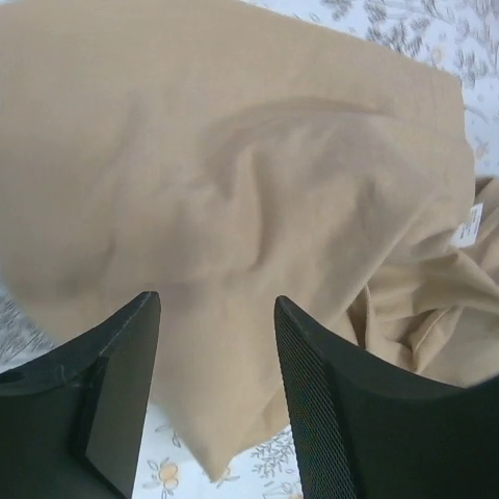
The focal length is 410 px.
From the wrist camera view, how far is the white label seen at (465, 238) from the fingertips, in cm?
20.9 centimetres
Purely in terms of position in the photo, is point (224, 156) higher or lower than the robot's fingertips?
higher
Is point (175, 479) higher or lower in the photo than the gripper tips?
lower
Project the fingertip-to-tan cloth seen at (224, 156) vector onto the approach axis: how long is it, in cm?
11.5 centimetres
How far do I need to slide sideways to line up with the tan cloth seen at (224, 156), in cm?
0.5 centimetres to the right
